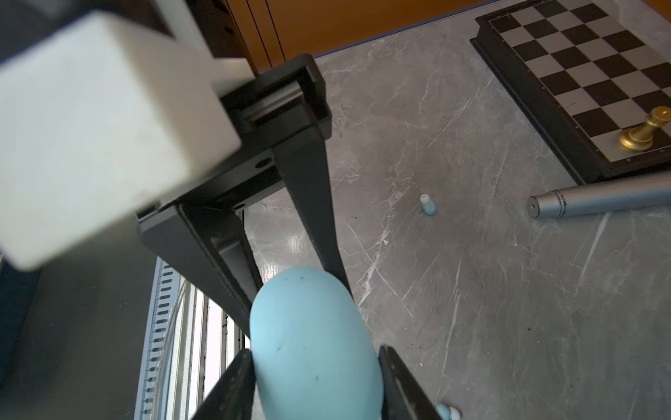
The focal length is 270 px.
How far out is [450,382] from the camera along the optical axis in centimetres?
29.8

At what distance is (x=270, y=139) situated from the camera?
0.101m

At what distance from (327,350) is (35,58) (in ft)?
0.278

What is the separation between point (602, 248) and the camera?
33.3 centimetres

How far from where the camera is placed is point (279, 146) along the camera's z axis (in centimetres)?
10.1

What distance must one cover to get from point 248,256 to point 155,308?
1.099 feet

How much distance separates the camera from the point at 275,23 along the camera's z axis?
551 mm

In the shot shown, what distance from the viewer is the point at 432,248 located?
360mm

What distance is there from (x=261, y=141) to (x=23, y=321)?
0.591 metres

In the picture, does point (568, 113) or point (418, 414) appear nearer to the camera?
point (418, 414)

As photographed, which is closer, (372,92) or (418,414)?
(418,414)

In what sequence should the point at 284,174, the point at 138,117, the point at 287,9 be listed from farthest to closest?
the point at 287,9, the point at 284,174, the point at 138,117

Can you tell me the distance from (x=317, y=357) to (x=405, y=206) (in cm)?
32.9

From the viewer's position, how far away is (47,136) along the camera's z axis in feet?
0.107

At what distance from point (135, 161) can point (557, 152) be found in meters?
0.484

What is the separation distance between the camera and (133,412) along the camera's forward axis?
0.328 metres

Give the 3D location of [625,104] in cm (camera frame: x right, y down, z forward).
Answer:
(36.1, -12.4, 36.4)

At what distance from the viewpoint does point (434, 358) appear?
0.309m

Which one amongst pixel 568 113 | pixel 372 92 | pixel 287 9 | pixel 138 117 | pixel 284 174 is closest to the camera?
pixel 138 117

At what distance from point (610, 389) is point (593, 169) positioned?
22.0 centimetres

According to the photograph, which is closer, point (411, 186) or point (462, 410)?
point (462, 410)

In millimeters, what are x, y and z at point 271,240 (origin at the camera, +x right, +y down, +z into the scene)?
(-96, 43, 398)

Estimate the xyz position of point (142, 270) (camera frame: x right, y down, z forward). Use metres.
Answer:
(-0.308, 0.090, 0.411)
